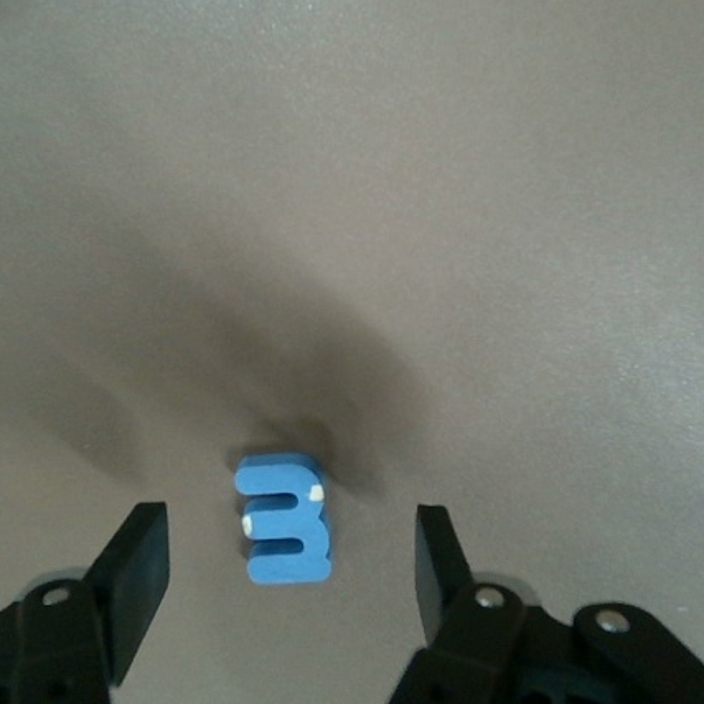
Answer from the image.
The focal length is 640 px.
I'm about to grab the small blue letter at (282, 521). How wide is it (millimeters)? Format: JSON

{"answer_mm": 24}

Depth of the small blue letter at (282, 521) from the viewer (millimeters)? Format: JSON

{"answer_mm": 174}

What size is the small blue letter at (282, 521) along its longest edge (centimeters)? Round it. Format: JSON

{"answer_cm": 4}

